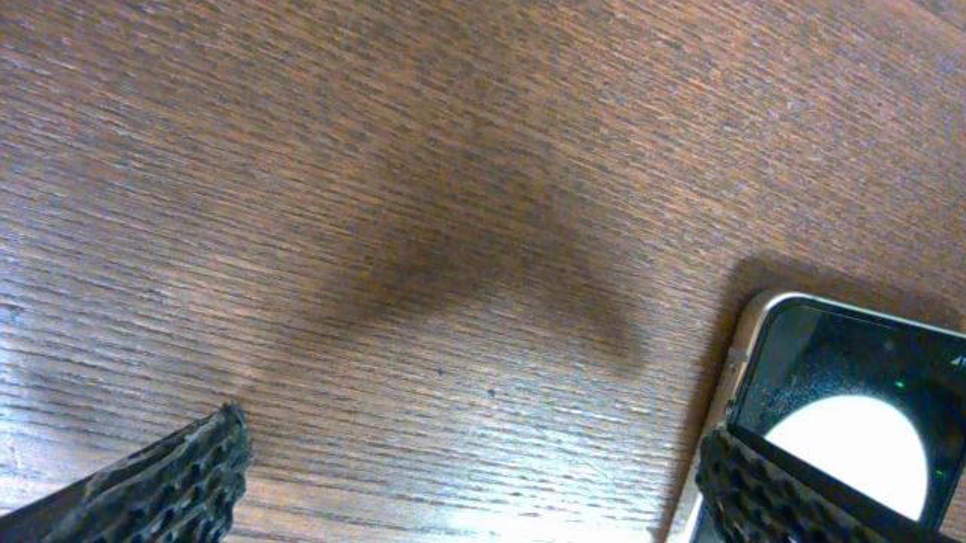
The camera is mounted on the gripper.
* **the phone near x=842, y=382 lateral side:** right
